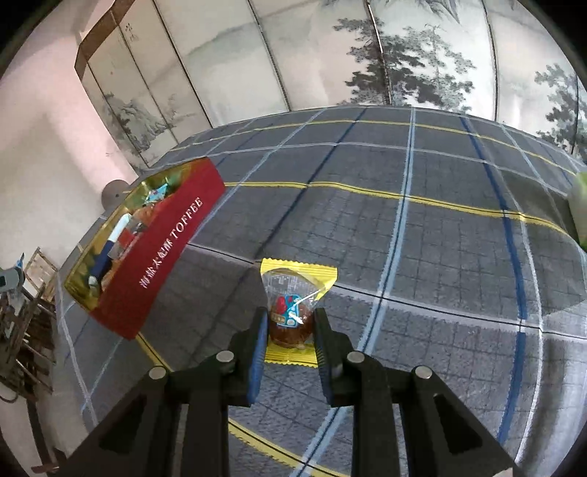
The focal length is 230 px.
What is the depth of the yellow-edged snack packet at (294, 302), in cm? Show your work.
True span: about 5.7 cm
Edges: (288, 363), (299, 262)
Apparent span = sqrt((299 - 288)^2 + (363 - 262)^2) = 102 px
Distance = focal length * true span / apparent span = 230 * 5.7 / 102 = 12.9 cm
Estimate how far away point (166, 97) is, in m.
1.06
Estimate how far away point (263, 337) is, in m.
0.10
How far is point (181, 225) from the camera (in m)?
0.23
